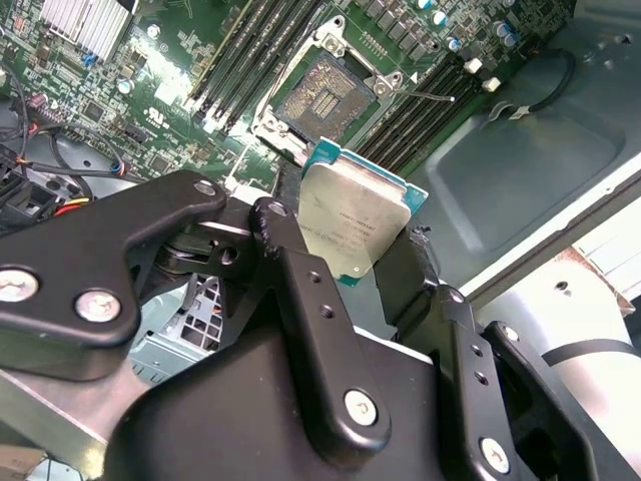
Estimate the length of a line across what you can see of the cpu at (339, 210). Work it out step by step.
Actual size ≈ 4.1 cm
Endpoints: (299, 187), (392, 241)
Size in pixels = √((392 - 299)² + (241 - 187)²) = 108 px
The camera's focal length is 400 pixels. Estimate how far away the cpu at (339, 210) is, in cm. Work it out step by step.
Depth = focal length × actual size / size in pixels = 400 × 4.1 / 108 = 15.2 cm
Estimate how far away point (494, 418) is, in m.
0.07
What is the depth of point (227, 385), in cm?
6.3
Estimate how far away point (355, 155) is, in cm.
14.3
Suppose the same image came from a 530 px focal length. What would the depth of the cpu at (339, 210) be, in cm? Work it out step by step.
Depth = focal length × actual size / size in pixels = 530 × 4.1 / 108 = 20.1 cm
